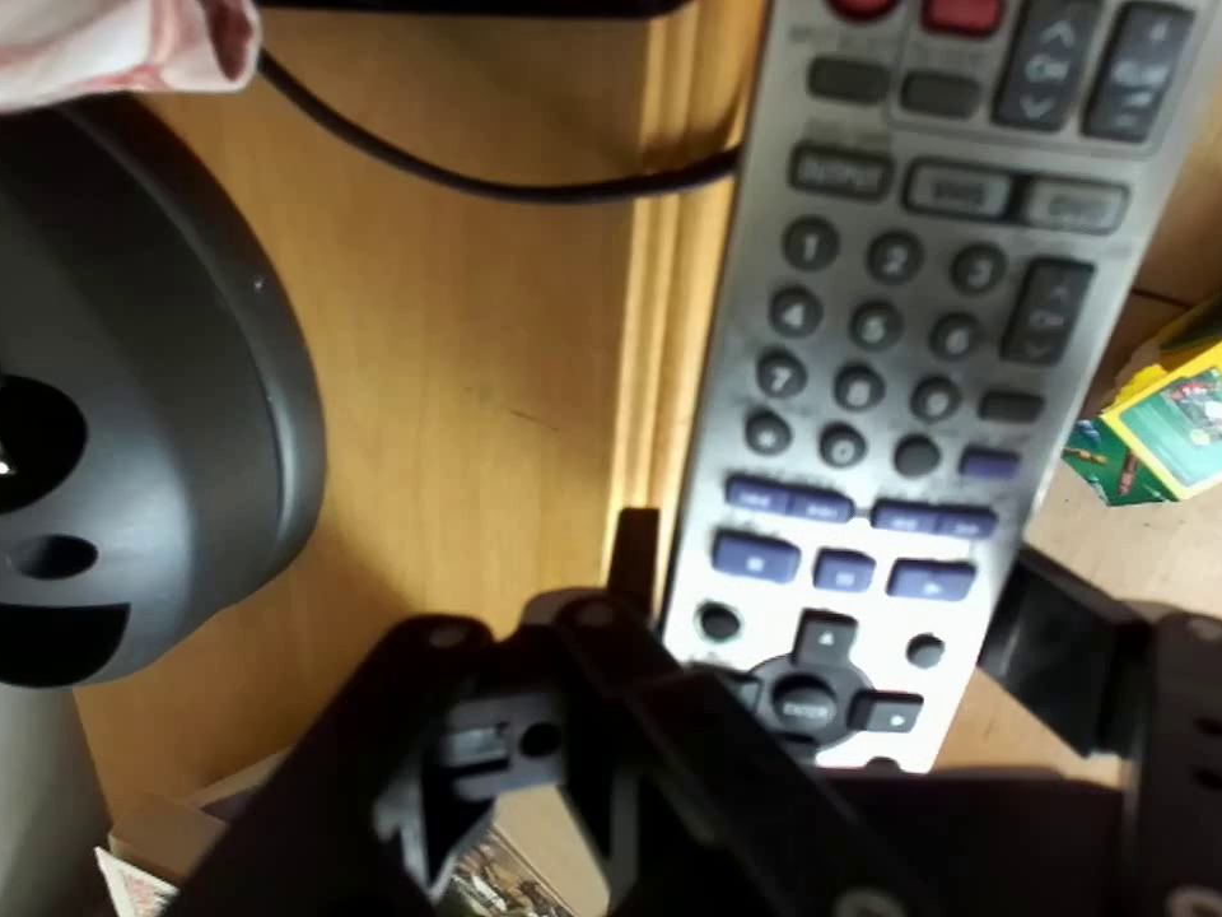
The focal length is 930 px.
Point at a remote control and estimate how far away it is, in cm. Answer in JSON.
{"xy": [970, 135], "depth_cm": 11.1}
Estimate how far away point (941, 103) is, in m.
0.110
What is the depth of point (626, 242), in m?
0.200
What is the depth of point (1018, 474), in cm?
12.9
